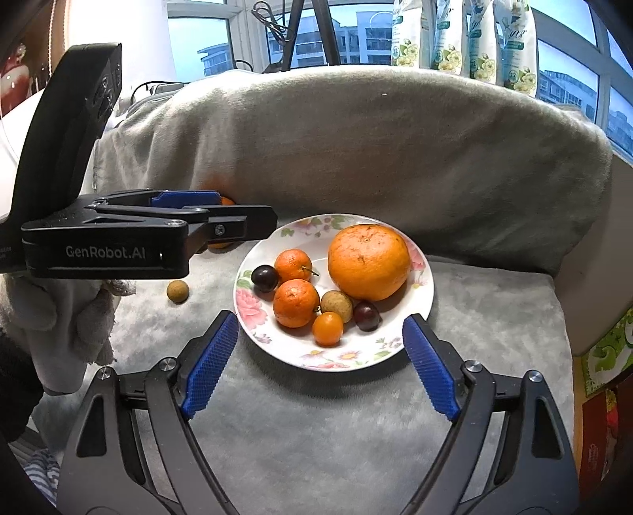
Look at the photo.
### Imagine showing someone this image flipped left-to-right; which object would they see farther left, the brownish longan at (336, 305) or the loose longan at (177, 292)? Answer in JSON.
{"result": "the brownish longan"}

### If the loose longan at (177, 292) were slid sideways to the farther side edge of the photo, which edge would it reach, left or right? Answer in JSON.
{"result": "right"}

